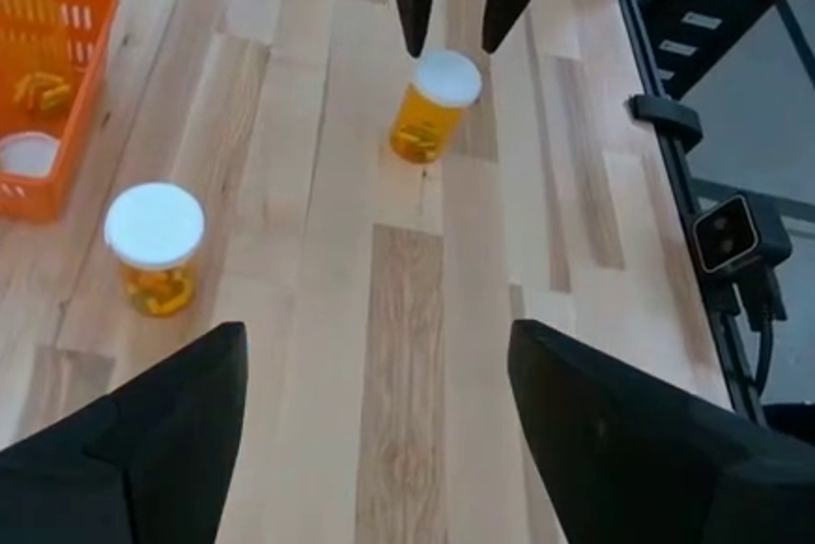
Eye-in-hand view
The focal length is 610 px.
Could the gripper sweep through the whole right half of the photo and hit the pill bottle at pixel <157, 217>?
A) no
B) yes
A)
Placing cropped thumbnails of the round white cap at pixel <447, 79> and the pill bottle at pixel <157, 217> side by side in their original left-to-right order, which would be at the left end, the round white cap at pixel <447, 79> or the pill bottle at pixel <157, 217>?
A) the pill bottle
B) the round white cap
A)
